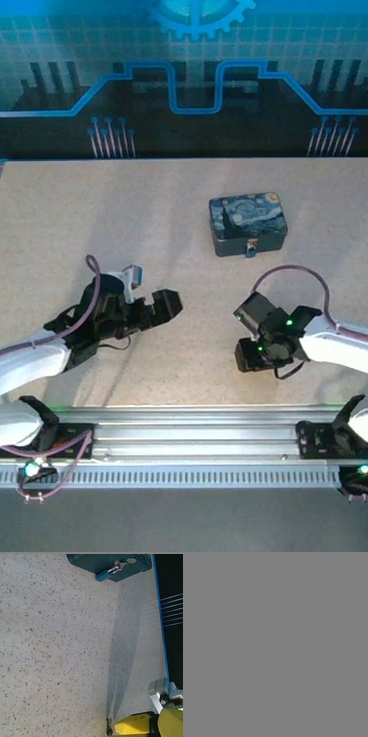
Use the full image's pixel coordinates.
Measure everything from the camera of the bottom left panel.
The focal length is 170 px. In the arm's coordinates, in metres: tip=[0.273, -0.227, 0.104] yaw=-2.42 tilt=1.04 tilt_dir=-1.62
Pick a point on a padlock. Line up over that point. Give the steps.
Padlock: at (112, 571)
Spot straight below the gripper: (0, 704)
Offset right in the picture ≈ 0.159 m
Offset up in the picture ≈ 0.217 m
Picture right, in the arm's axes = (cos(yaw), sin(yaw)) = (cos(-2.42), sin(-2.42)) = (-0.751, -0.661)
Picture up, in the arm's axes = (-sin(yaw), cos(yaw)) = (0.661, -0.751)
Move = offset right × picture right + offset up × picture up = 0.159 × (-0.751, -0.661) + 0.217 × (0.661, -0.751) = (0.024, -0.268) m
New position = tip + move = (0.273, -0.227) + (0.024, -0.268) = (0.297, -0.495) m
Distance to move = √(0.024² + (-0.268)²) = 0.269 m
Lined up already (within 0.02 m)? 0.269 ≥ 0.02, so no
